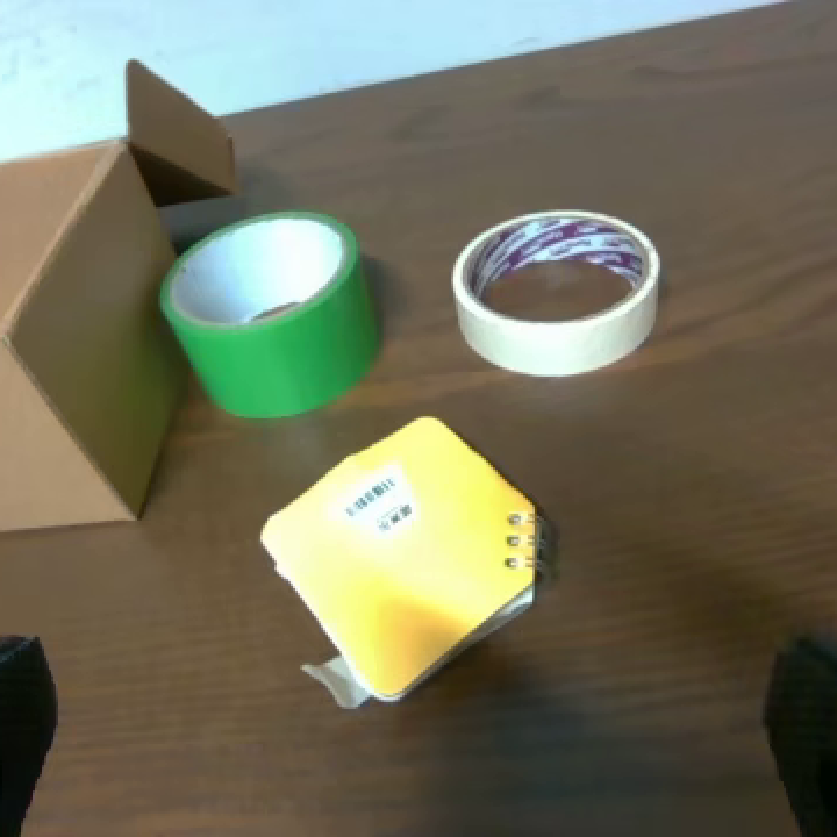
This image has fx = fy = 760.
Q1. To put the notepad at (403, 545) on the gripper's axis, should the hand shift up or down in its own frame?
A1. Down.

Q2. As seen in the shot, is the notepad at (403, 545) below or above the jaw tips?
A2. Above.

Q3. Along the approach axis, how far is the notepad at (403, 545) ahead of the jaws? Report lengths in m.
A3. About 0.139 metres.

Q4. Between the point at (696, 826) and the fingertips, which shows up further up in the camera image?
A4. The fingertips.

